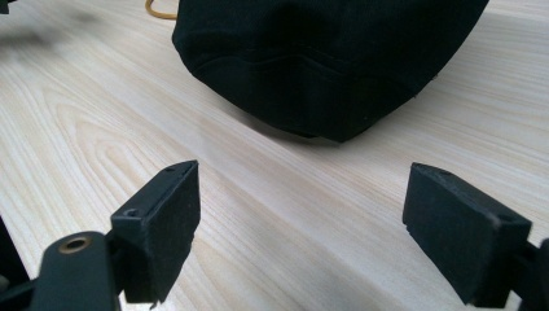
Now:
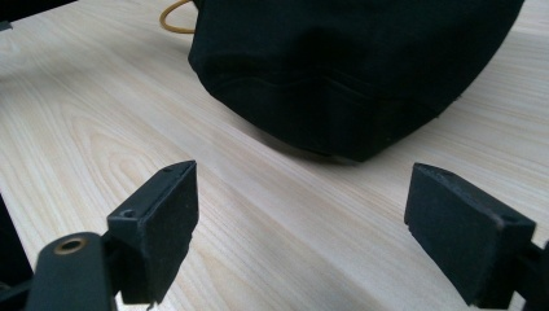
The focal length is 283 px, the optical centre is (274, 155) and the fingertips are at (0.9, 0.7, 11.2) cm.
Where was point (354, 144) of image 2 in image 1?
[332, 123]
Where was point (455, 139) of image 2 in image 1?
[435, 120]
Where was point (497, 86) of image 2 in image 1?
[479, 68]
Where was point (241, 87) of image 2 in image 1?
[220, 66]
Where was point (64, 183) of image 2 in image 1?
[49, 170]
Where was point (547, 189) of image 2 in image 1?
[525, 168]
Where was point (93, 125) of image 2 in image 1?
[79, 112]
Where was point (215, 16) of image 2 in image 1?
out of view
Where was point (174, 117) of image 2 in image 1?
[160, 103]
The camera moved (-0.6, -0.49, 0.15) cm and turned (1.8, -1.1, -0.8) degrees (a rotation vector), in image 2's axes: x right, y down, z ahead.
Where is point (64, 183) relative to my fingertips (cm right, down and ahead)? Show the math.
Same point in image 1: (49, 170)
Lens distortion: small
Corrected for the turn = (49, 170) rotated by (-1.8, 1.1, 0.8) degrees = (57, 176)
Disparity in x = 57 - 64 = -7 px, too small to triangulate
Depth: about 19.9 cm
Right of the camera: about -15.0 cm
Down from the camera: about 2.0 cm
From the fingertips = (right, down, depth) - fingertips = (-15.0, 2.0, 19.9) - (0.9, 0.7, 11.2) = (-15.9, 1.3, 8.7) cm
Is that point where the fingertips would close? no
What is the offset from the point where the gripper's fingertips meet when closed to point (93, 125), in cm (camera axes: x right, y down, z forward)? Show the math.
Same point in image 1: (79, 112)
Lens distortion: small
Corrected for the turn = (79, 112) rotated by (-1.8, 1.1, 0.8) degrees = (88, 119)
Disparity in y = 119 - 125 = -6 px, too small to triangulate
Depth: about 24.4 cm
Right of the camera = (x - centre x) * depth / focal length = (93 - 274) * 24.4 / 283 = -15.6 cm
Down from the camera = (y - centre y) * depth / focal length = (125 - 155) * 24.4 / 283 = -2.6 cm
From the fingertips = (right, down, depth) - fingertips = (-15.6, -2.6, 24.4) - (0.9, 0.7, 11.2) = (-16.5, -3.3, 13.2) cm
Is that point where the fingertips would close? no
